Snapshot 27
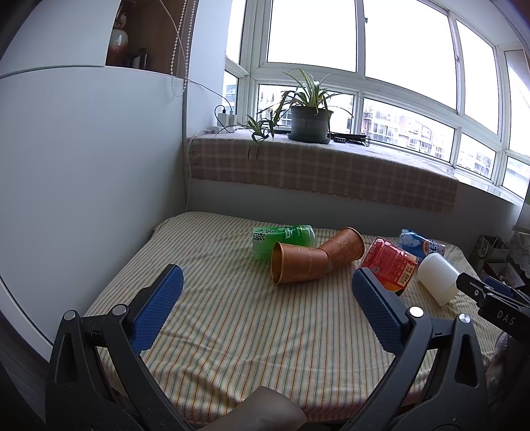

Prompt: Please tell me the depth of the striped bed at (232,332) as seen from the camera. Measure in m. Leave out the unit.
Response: 0.237

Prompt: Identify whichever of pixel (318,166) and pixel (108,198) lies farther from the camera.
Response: pixel (318,166)

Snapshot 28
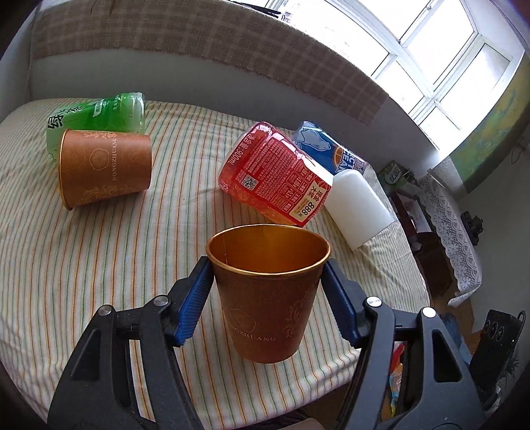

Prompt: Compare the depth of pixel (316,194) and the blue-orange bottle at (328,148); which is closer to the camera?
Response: pixel (316,194)

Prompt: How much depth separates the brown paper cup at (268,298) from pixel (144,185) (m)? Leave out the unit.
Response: 0.067

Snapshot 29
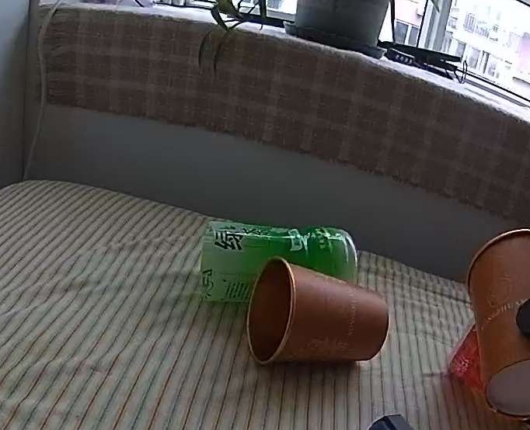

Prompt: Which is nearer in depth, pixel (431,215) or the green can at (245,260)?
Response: green can at (245,260)

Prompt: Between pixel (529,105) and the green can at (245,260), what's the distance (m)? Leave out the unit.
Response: 1.277

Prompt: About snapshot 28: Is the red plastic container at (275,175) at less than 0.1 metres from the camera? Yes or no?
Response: no

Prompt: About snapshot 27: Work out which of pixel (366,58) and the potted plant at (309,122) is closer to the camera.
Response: potted plant at (309,122)

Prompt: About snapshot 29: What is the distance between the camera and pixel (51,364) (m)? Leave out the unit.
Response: 0.259

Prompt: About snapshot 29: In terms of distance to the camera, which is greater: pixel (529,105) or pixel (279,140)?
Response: pixel (529,105)

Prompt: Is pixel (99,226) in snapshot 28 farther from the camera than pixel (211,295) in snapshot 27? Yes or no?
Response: no

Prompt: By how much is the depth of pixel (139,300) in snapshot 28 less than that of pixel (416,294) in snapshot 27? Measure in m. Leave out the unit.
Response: 0.163

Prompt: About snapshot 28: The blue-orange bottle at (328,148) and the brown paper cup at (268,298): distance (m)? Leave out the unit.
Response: 0.258

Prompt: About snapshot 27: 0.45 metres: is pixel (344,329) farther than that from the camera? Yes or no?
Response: no

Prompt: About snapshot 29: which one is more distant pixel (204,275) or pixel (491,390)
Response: pixel (204,275)

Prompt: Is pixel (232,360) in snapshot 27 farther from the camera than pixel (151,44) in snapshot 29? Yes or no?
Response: no

